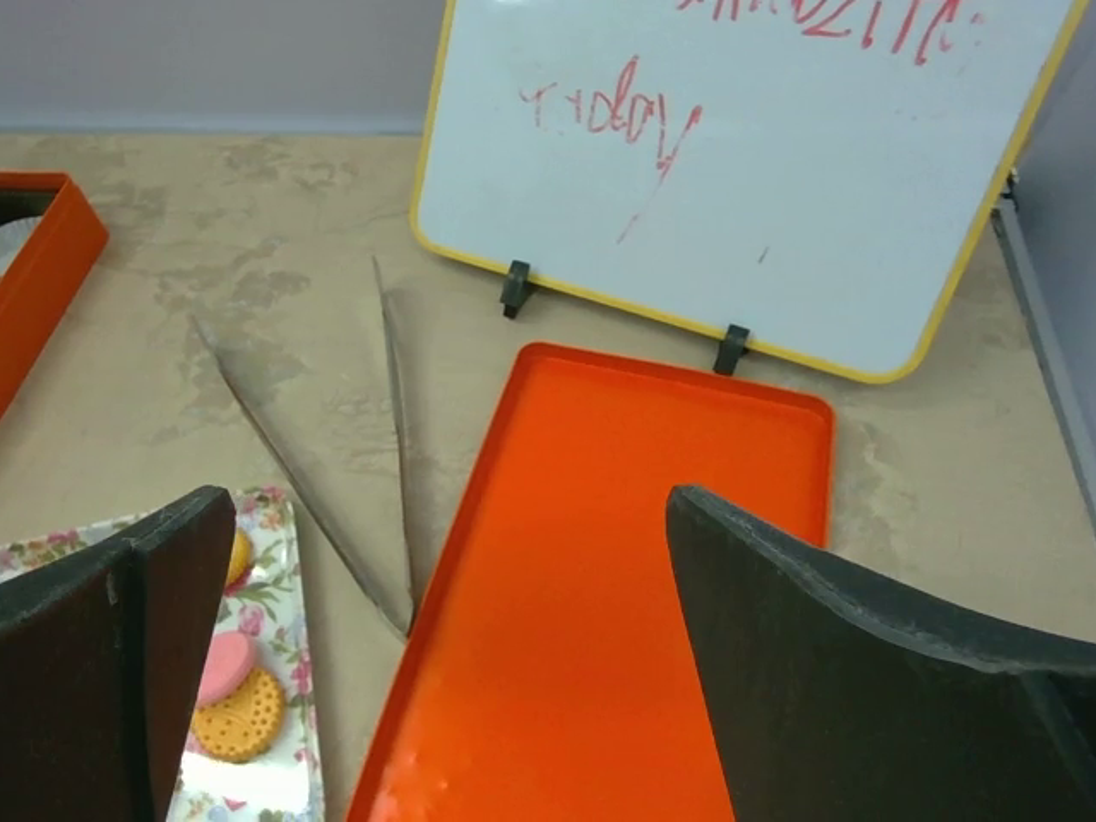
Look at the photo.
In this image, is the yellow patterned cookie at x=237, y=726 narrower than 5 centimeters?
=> yes
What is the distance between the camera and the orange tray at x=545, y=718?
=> 38.1 centimeters
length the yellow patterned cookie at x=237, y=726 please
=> 4.7 centimeters
